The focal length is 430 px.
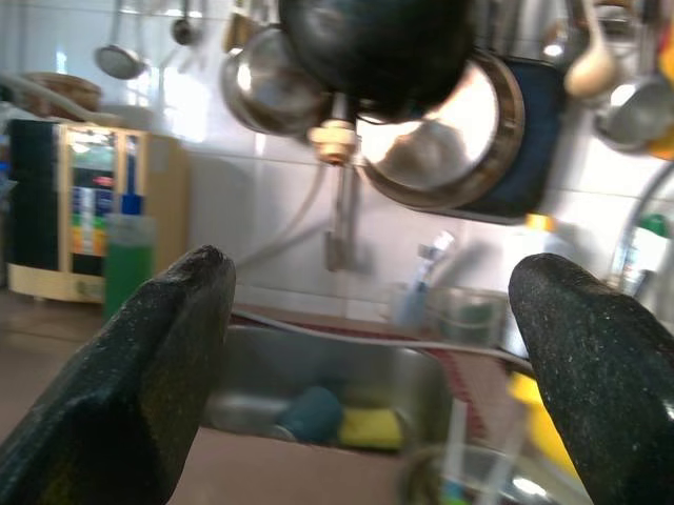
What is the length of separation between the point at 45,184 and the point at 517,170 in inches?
27.52

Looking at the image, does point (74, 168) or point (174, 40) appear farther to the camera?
point (174, 40)

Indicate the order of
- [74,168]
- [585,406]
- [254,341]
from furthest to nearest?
1. [254,341]
2. [74,168]
3. [585,406]

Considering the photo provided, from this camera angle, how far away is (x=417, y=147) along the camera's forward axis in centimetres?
64.7

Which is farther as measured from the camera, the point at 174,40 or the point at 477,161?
the point at 174,40

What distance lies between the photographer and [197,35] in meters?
0.731

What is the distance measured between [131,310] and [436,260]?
621 millimetres

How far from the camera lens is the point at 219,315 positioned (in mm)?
88

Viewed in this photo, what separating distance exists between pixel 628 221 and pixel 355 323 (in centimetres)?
46.6

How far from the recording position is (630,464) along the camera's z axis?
0.061 metres

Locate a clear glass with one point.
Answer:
(463, 475)

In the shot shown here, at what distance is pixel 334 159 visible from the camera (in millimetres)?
552

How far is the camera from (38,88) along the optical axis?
0.618m

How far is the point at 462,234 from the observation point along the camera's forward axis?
0.724m

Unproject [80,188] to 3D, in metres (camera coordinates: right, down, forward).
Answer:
(-0.362, -0.082, 0.603)

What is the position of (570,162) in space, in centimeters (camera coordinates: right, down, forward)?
(38.3, -13.7, 69.0)

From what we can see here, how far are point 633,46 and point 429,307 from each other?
0.490 meters

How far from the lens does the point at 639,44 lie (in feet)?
2.032
